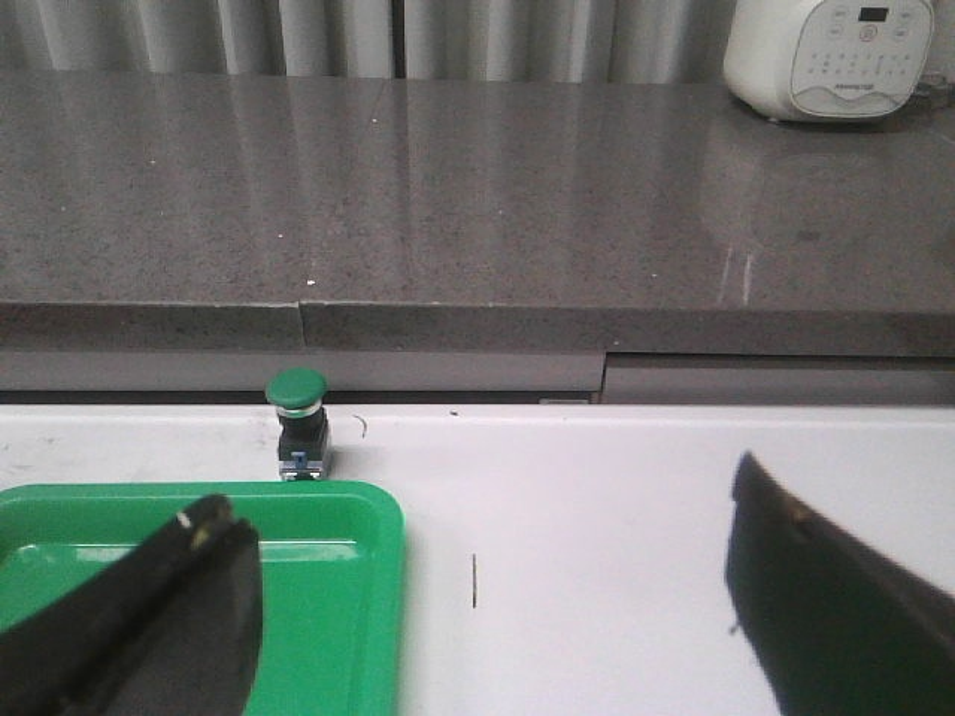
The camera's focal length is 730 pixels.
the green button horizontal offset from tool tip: 118 millimetres left
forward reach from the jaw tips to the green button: 330 millimetres
